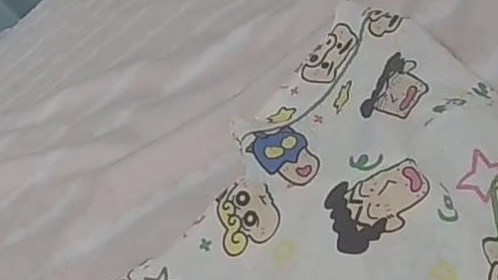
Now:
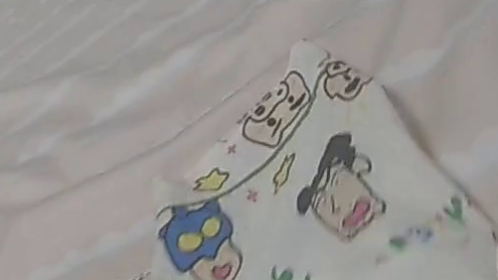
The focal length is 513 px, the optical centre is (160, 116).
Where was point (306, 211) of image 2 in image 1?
[370, 114]
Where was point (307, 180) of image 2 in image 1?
[366, 95]
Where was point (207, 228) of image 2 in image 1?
[286, 143]
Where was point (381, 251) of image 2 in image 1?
[428, 116]
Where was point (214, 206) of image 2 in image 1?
[288, 129]
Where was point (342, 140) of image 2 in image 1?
[394, 58]
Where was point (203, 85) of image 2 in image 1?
[262, 51]
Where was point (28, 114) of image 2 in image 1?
[99, 99]
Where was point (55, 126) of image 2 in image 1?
[128, 103]
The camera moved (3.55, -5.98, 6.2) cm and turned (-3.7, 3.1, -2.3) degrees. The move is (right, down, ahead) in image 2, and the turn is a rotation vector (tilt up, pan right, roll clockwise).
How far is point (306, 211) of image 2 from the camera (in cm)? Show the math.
In image 1: (370, 114)
Lens distortion: too large to triangulate
Depth ≈ 24.6 cm
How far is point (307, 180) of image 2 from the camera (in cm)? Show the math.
In image 1: (366, 95)
Lens distortion: too large to triangulate
Depth ≈ 25.8 cm
